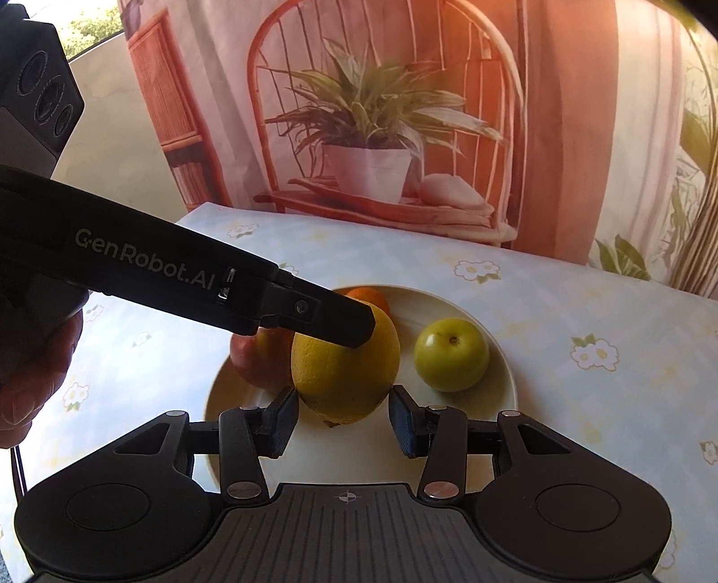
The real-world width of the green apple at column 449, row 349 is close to 46 mm.
